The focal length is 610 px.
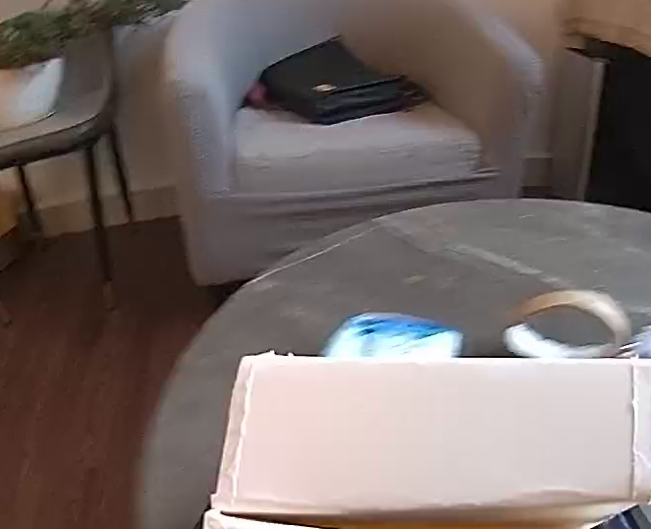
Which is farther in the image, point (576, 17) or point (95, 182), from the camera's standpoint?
point (576, 17)

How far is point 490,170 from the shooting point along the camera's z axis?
3.795 feet

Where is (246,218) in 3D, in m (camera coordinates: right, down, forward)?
(-0.147, -0.086, 1.124)

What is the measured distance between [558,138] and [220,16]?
3.379 feet

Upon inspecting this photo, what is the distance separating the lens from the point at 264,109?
1354 millimetres

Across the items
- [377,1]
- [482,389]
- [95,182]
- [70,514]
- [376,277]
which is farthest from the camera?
[377,1]

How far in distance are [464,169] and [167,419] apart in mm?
966

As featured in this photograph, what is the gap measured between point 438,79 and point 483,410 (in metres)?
1.287

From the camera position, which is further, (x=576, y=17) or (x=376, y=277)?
(x=576, y=17)

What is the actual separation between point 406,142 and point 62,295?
923 mm

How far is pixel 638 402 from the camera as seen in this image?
0.296ft

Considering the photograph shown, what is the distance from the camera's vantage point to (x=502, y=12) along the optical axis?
159.2cm

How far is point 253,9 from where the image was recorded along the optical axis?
4.510ft

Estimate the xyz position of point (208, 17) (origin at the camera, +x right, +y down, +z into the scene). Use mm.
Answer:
(-266, -540, 1229)

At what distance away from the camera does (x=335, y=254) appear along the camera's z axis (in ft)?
1.321

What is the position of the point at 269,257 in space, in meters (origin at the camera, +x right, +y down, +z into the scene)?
(-0.109, -0.016, 1.182)

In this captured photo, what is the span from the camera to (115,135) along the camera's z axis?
1.547m

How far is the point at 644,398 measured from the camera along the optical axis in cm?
9.0

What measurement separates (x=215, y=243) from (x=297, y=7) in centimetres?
67.6

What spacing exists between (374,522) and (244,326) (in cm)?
25.1

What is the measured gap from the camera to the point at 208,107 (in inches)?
39.89

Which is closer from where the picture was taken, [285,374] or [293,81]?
[285,374]

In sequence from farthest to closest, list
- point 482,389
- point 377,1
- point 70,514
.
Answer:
1. point 377,1
2. point 70,514
3. point 482,389
